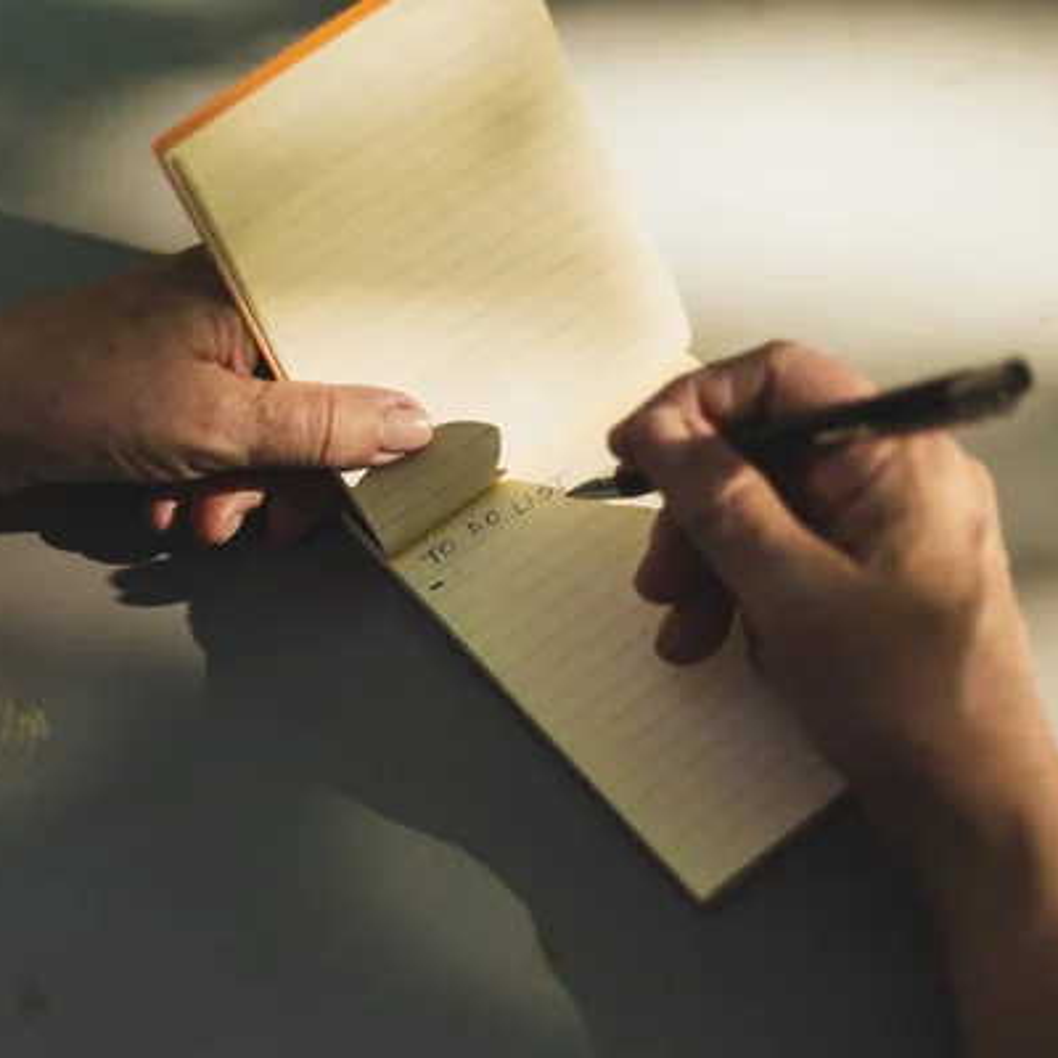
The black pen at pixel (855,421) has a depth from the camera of 0.584 metres.
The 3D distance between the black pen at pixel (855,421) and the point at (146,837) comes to 0.244 metres.
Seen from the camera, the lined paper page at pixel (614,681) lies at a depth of 0.662 metres.
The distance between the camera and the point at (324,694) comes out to 0.681 metres.
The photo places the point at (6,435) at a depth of 0.690 metres.
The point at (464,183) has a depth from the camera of 0.677 metres.
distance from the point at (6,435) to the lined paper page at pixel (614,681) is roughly 0.205 metres
